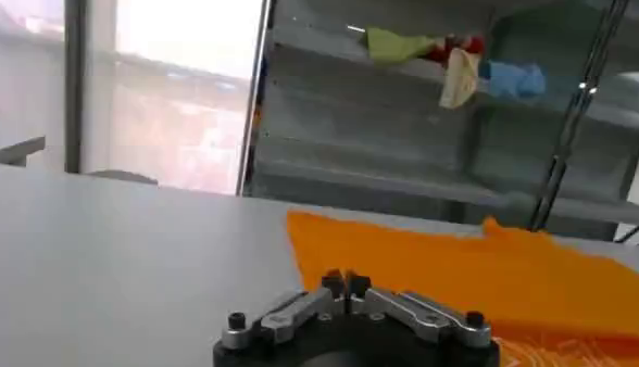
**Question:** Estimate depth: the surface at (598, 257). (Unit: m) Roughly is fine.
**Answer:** 0.55

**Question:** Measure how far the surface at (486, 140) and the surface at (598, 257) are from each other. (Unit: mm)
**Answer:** 980

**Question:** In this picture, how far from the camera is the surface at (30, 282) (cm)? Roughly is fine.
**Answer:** 25

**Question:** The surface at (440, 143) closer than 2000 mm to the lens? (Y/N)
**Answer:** Y

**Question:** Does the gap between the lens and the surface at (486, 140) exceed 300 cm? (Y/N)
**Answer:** N

